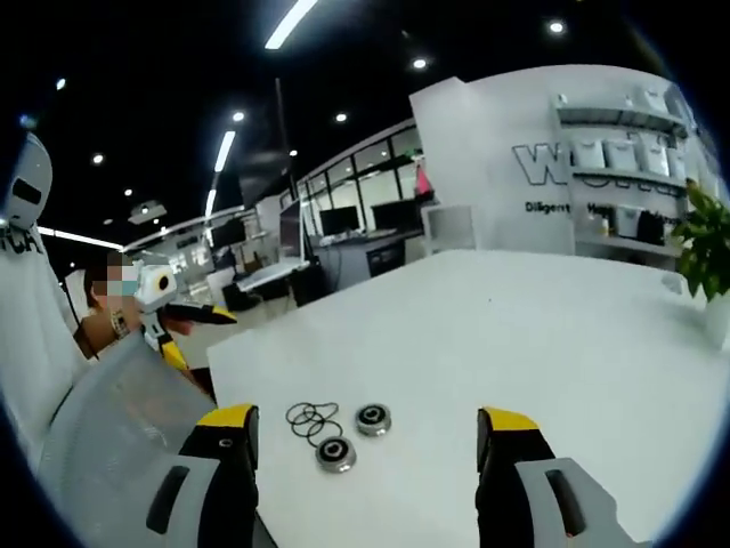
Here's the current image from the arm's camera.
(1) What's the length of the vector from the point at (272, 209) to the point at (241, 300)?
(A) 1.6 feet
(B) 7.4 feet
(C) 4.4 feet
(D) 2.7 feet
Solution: (B)
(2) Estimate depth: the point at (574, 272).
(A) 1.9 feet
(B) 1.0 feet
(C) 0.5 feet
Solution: (A)
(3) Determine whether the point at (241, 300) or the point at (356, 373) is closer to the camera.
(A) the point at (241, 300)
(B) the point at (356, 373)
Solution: (B)
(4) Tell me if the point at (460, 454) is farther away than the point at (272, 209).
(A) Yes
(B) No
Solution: (B)
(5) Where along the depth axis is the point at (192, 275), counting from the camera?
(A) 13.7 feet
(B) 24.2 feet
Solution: (A)
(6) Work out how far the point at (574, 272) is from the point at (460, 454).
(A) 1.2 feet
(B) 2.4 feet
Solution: (B)
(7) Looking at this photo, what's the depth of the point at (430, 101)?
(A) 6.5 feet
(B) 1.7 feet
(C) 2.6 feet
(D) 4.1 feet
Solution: (A)
